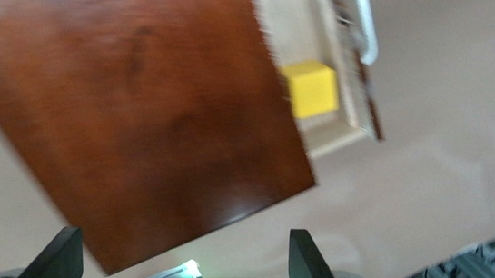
Operator: Measure how far the yellow block at (311, 81) is from the gripper's fingertips. Reply in plain English.
Robot: The Euclidean distance from the gripper fingertips to the yellow block at (311, 81) is 26.9 cm.
